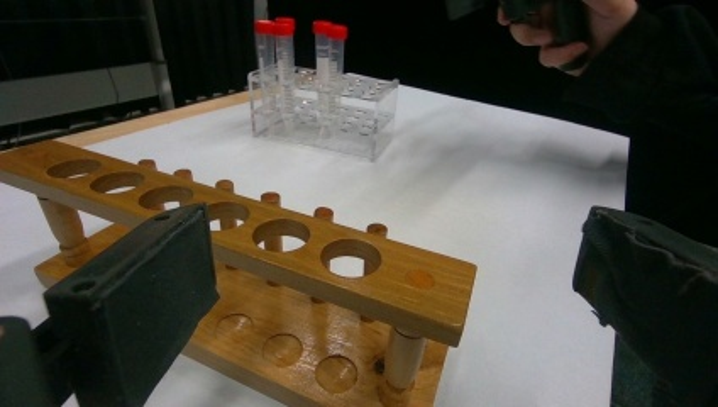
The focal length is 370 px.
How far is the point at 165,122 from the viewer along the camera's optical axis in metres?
0.522

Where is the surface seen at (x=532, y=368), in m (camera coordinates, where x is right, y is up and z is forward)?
(0.094, -0.090, 0.199)

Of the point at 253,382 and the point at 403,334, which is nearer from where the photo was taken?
the point at 403,334

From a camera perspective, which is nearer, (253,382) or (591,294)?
(591,294)

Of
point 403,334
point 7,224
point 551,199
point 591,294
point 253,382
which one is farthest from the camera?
point 551,199

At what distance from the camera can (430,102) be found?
0.615 meters

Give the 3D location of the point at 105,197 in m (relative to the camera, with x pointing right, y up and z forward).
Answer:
(-0.112, 0.003, 0.161)

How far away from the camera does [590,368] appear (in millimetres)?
201

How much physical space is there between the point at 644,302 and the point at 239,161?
37.0cm

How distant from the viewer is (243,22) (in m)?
2.447

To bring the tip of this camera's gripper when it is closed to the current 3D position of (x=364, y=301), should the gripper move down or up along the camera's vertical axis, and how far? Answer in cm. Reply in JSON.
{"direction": "down", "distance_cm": 2.5}

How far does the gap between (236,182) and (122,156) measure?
0.444ft

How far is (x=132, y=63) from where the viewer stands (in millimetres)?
1646

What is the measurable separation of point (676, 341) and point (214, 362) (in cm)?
18.2

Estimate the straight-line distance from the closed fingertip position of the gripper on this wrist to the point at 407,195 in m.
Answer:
0.240

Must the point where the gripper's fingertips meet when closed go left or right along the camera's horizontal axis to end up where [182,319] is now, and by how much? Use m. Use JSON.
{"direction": "left", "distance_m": 0.045}

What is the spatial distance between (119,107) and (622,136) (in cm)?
229.2

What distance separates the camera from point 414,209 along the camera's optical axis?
32.9 centimetres

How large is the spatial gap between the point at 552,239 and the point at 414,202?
0.120 metres

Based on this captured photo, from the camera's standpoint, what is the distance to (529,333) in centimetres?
22.0

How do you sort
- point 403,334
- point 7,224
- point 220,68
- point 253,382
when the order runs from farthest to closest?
point 220,68
point 7,224
point 253,382
point 403,334

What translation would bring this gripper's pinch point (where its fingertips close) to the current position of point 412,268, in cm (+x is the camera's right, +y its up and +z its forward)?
(1.0, -1.6, 2.1)

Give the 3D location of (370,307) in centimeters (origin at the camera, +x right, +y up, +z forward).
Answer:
(0.4, -3.5, 12.3)

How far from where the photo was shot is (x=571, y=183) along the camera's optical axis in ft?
1.283

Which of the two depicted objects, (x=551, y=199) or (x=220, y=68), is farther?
(x=220, y=68)

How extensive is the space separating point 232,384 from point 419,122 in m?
0.427

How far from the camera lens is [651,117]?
37.0cm
